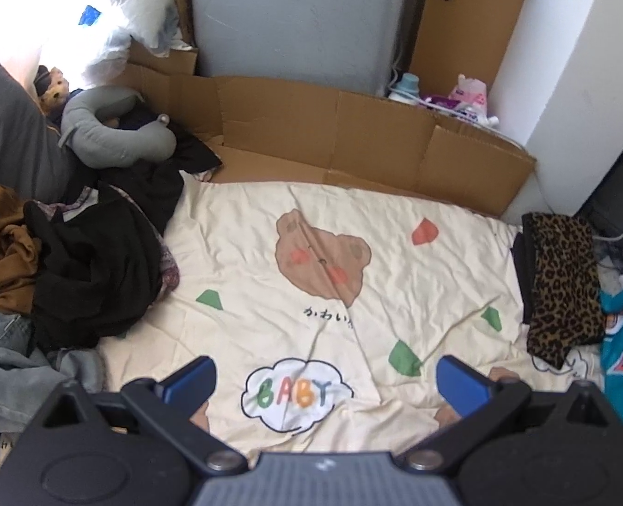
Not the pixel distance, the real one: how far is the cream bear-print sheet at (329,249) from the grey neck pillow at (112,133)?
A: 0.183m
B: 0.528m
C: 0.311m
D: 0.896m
B
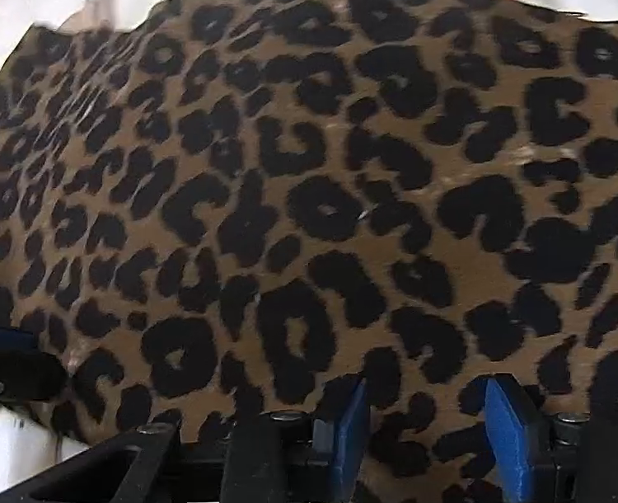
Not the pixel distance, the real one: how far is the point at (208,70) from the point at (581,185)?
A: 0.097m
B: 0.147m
B
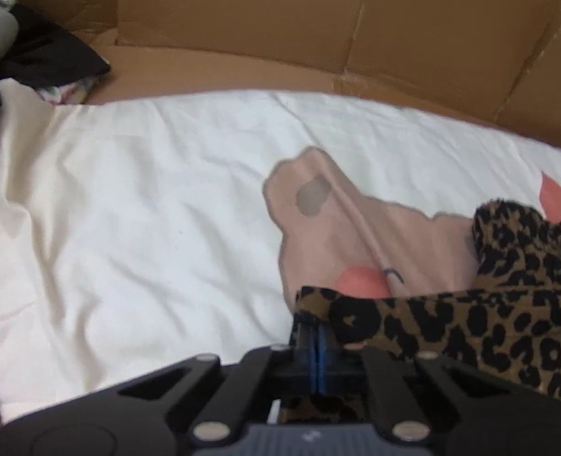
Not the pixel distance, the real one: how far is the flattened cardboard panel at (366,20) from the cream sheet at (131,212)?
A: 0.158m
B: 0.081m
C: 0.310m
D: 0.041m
C
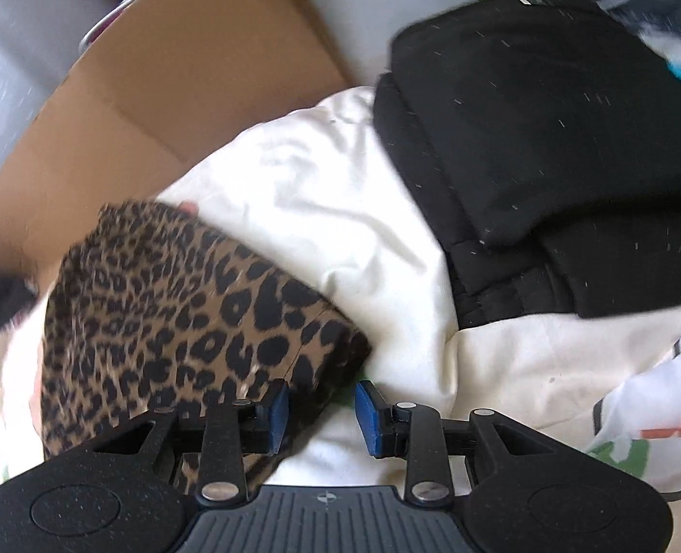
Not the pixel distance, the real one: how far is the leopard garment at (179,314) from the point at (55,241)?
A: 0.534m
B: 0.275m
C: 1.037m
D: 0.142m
A
